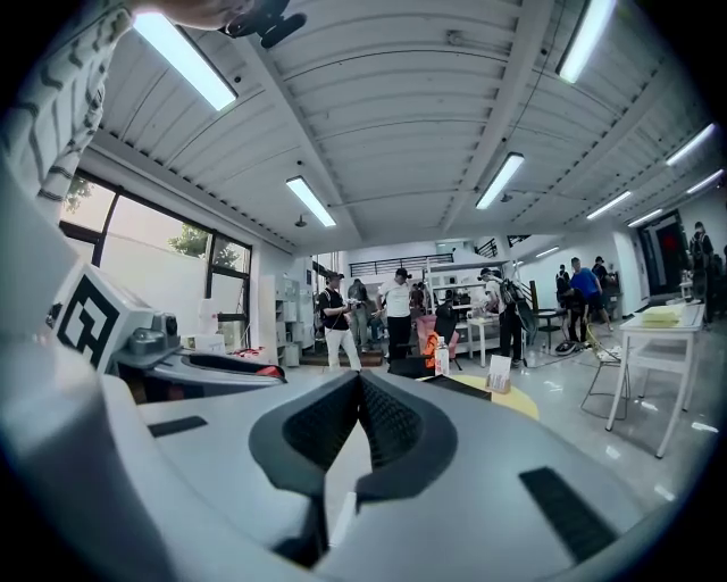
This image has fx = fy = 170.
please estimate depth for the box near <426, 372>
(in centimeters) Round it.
143 cm

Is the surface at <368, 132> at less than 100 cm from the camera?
No

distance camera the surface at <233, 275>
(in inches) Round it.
113 in

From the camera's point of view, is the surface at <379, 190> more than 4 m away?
No

